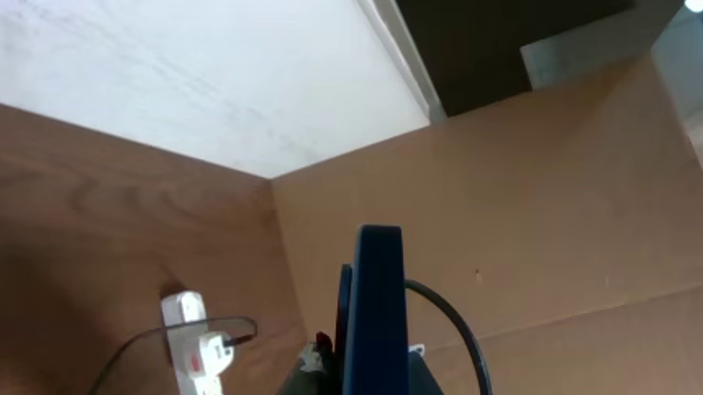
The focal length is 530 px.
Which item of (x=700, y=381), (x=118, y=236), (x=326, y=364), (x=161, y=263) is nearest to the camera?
(x=326, y=364)

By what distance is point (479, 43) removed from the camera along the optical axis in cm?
88.2

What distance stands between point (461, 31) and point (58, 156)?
581 mm

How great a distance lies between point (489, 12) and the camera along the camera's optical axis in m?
0.776

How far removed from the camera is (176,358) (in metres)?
0.662

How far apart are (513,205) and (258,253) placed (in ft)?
1.562

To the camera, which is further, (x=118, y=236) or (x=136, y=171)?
(x=136, y=171)

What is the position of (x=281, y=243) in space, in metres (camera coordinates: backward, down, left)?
(-1.100, 0.094, 0.144)

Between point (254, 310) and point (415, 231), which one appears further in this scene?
point (415, 231)

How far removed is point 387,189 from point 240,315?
374mm

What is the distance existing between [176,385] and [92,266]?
184mm

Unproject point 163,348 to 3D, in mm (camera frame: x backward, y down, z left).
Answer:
(-653, 183, 228)

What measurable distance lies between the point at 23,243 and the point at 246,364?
417mm

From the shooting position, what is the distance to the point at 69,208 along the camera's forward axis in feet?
1.888

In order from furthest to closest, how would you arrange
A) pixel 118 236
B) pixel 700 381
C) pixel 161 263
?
pixel 700 381, pixel 161 263, pixel 118 236

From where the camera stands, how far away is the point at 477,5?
747mm

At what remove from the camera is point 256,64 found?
0.592 meters

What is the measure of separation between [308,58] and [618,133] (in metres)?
0.604

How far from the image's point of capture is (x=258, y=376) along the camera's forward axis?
0.855 metres

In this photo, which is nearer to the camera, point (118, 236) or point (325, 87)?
point (118, 236)

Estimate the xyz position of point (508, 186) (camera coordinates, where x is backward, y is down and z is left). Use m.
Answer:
(-0.971, -0.021, -0.290)

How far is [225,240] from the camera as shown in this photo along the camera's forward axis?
878mm

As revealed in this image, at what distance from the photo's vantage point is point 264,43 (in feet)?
1.801
